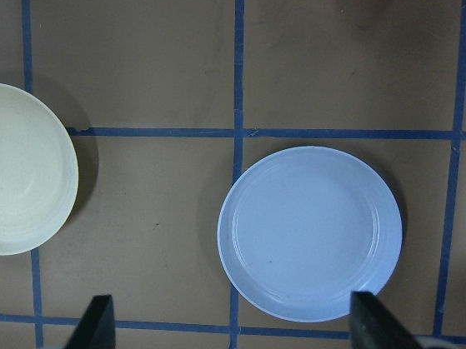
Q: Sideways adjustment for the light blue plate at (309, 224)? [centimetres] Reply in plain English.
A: Should be 11 cm to the right.
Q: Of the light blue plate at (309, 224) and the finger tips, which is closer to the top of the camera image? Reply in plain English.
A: The light blue plate at (309, 224) is closer to the top edge than the finger tips.
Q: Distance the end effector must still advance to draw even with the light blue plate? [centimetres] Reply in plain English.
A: About 28 cm along the axis.
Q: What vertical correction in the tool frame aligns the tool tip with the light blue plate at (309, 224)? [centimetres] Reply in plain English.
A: Move the gripper 5 cm down.
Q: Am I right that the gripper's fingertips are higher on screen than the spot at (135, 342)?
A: Yes.
